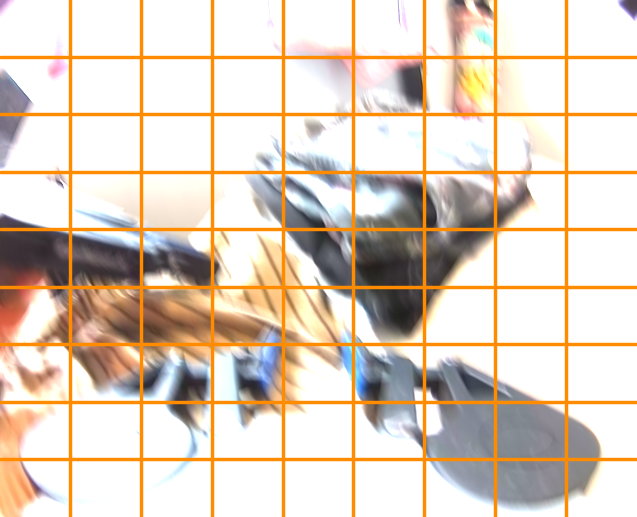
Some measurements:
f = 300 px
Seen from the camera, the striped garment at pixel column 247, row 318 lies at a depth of 14.4 cm.
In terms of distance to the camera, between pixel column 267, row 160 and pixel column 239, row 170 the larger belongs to pixel column 239, row 170.
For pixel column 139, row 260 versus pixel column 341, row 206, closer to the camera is pixel column 139, row 260.
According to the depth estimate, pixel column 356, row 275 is 16.5 cm from the camera.
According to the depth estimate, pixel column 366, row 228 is 14.3 cm from the camera.
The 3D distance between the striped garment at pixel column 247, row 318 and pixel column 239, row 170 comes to 106.6 cm.
